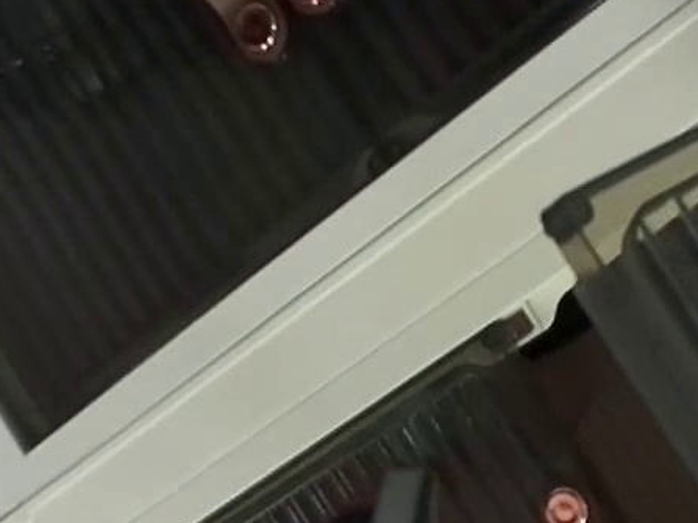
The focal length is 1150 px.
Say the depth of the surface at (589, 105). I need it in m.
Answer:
0.344 m.
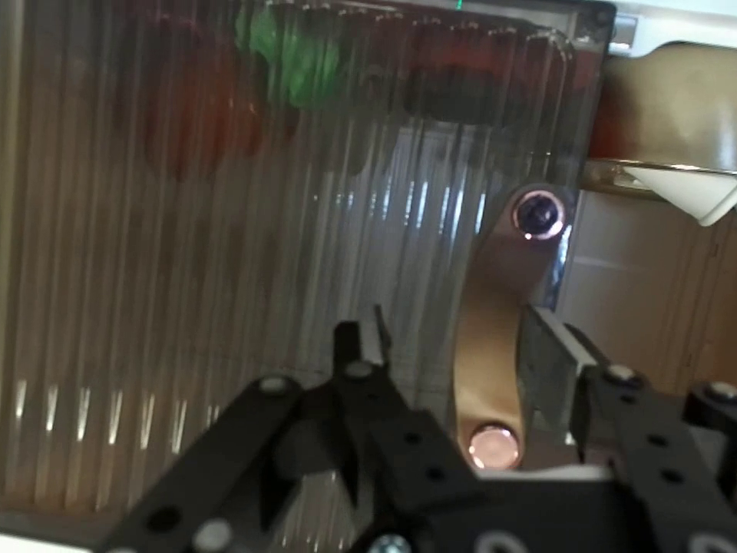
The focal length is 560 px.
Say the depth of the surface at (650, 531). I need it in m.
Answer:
0.079 m.
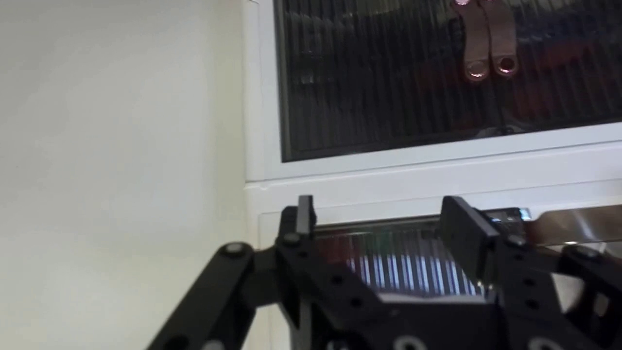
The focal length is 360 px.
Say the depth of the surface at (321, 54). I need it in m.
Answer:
0.358 m.
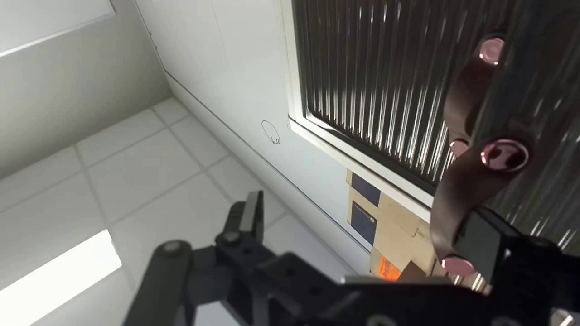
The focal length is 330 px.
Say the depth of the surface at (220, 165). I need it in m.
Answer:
1.938 m.
